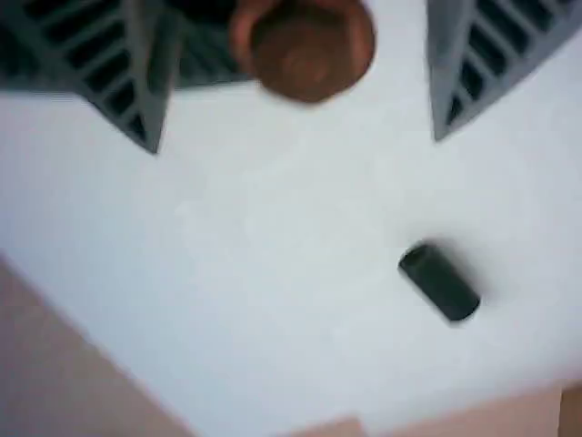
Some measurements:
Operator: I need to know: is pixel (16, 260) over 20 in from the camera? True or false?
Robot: false
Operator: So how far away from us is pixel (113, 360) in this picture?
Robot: Maybe 10.1 in.
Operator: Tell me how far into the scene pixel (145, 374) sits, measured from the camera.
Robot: Roughly 10.1 in from the viewpoint.
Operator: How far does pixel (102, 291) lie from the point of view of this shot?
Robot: About 10.8 in from the camera.
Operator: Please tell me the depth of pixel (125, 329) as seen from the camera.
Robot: It's about 10.5 in away.
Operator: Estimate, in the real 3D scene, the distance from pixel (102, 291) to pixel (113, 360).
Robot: Approximately 1.8 in.
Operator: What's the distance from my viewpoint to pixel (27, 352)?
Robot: It's 9.7 in away.
